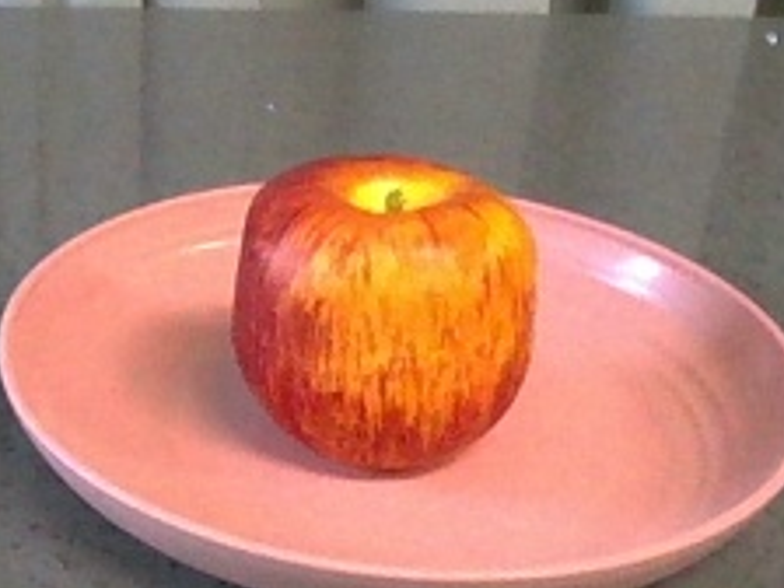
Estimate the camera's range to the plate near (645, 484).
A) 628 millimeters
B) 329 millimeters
B
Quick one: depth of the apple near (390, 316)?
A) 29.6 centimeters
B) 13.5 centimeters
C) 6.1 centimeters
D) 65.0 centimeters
A
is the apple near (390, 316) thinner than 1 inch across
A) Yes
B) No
B
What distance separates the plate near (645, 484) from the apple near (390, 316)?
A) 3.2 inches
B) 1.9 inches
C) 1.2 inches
A
